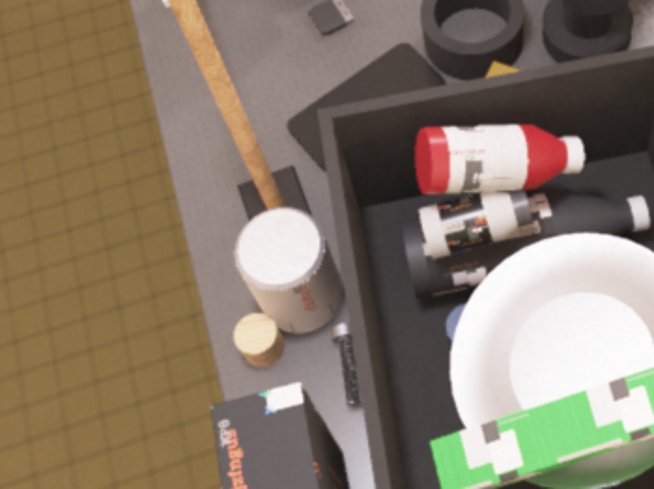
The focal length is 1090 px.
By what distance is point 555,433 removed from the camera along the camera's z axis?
2.416ft

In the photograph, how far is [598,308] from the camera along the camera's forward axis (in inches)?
32.72

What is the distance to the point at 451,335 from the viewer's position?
94.5cm

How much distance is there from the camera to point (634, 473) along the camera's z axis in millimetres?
757

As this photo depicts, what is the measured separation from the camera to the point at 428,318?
97.3 cm

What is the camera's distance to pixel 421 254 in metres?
0.926
